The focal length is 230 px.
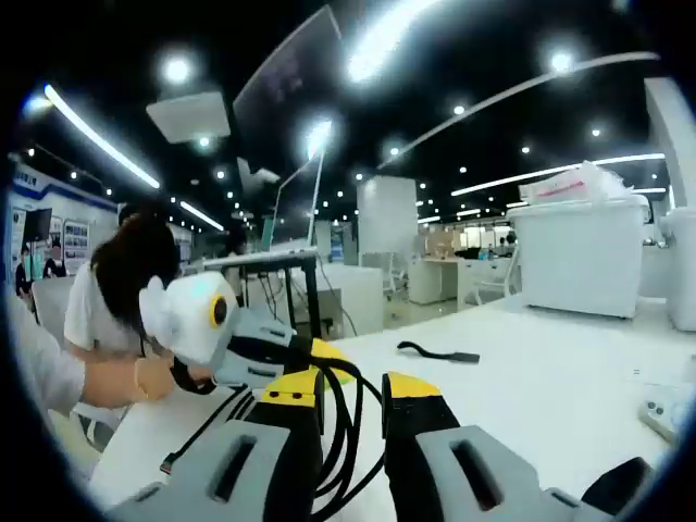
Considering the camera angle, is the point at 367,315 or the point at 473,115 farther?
the point at 473,115

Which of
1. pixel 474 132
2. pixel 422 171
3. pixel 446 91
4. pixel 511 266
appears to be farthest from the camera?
pixel 422 171

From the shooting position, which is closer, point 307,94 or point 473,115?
point 307,94

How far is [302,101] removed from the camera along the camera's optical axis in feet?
1.721

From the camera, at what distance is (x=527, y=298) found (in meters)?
0.519

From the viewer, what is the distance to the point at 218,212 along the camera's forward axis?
16.745ft

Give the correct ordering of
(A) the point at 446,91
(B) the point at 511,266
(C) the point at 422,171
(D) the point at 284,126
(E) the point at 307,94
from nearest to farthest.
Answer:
(E) the point at 307,94
(D) the point at 284,126
(B) the point at 511,266
(A) the point at 446,91
(C) the point at 422,171

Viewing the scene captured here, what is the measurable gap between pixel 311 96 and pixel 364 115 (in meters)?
2.967

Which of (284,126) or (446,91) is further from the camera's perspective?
(446,91)

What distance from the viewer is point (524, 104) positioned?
2.048 meters

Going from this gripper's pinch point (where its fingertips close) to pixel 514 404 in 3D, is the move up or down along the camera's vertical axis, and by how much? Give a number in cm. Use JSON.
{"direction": "down", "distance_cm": 10.5}

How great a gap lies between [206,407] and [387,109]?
3527mm

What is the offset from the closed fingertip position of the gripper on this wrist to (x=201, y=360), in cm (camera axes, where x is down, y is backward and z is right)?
(2.5, -1.3, -13.9)

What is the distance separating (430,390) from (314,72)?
684 millimetres

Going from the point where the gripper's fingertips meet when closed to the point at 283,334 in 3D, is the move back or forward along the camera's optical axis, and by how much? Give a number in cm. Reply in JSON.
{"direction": "forward", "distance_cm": 8.5}

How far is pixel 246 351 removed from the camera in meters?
0.188

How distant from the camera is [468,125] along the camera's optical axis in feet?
9.723

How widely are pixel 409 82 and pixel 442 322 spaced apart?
2.903m

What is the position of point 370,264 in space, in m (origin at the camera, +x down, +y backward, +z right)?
(0.042, -2.823, 0.123)

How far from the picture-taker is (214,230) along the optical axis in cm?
505.8

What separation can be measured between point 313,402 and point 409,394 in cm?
3.8

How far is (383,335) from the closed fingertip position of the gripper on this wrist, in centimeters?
35.6

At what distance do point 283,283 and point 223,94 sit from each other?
2.077 m

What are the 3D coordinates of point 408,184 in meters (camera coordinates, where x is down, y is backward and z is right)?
(-1.814, -5.132, 1.131)

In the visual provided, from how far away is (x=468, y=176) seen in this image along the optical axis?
15.732ft

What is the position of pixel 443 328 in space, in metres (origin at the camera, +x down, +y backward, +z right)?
(0.150, -0.472, 0.184)

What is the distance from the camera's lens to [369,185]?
16.359 ft
